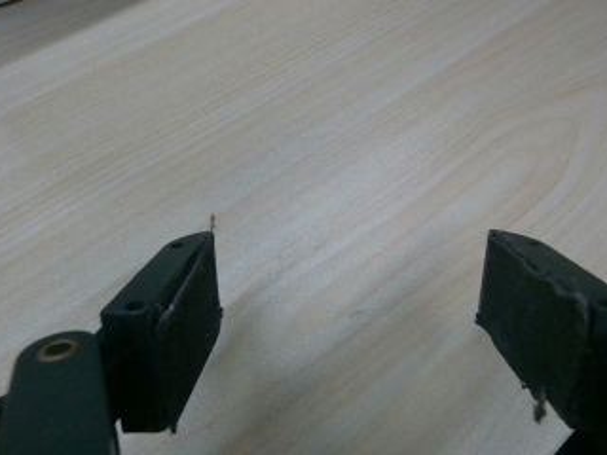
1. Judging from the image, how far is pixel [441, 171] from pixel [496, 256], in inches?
2.2 in
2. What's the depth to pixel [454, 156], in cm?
14.0 cm
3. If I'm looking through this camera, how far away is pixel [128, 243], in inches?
5.0 in
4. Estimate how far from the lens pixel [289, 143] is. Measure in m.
0.143 m
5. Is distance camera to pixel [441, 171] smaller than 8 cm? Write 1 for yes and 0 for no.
0
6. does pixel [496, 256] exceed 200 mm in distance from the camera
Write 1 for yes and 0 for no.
0
